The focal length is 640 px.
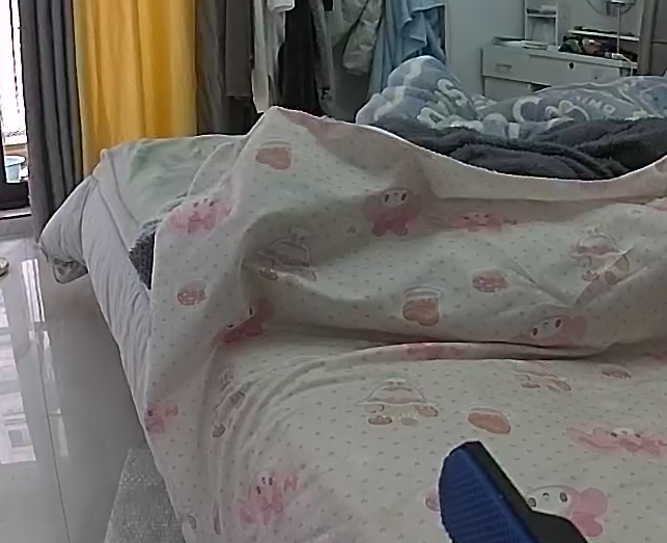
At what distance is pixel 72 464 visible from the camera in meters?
0.99

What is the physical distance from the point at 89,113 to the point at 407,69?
1306 millimetres

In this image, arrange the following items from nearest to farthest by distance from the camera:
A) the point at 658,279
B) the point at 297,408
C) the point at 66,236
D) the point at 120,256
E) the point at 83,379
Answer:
the point at 297,408 < the point at 658,279 < the point at 120,256 < the point at 83,379 < the point at 66,236

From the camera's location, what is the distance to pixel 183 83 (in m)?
2.06

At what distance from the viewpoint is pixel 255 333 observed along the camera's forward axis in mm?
559

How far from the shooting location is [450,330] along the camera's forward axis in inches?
20.47

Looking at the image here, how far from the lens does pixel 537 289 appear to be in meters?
0.52

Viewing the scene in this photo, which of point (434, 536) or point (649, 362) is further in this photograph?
point (649, 362)

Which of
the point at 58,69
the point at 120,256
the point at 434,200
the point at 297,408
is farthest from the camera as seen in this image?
the point at 58,69

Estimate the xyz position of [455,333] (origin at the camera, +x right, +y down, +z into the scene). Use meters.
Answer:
(0.102, 0.050, 0.520)

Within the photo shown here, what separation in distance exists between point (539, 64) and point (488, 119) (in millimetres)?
1744

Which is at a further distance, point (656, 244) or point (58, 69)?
point (58, 69)

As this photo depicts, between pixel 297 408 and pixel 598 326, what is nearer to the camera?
pixel 297 408

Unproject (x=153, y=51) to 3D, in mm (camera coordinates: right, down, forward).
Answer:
(-579, -738, 1980)

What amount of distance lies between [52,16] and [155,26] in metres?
0.35

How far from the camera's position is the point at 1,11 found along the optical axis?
1.96 m

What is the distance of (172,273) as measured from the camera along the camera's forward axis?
0.54 metres

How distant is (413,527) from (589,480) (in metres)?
0.12

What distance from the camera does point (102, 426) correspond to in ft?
3.62

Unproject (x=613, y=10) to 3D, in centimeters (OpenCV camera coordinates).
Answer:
(122.4, -104.3, 233.2)

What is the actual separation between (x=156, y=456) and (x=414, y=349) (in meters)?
0.25

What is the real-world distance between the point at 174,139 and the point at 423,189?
0.90 metres

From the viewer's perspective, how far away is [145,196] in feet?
3.21
